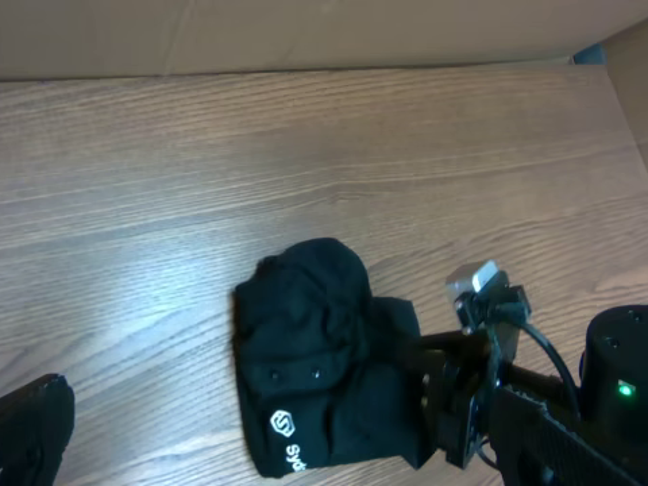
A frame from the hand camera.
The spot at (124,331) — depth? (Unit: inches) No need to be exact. 16 inches
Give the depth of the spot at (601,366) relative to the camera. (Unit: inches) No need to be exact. 10 inches
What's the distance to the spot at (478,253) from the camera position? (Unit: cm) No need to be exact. 62 centimeters
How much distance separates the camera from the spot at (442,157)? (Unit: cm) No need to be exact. 63 centimeters
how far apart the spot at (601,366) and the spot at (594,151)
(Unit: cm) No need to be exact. 67 centimeters
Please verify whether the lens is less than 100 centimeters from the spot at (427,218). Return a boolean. true
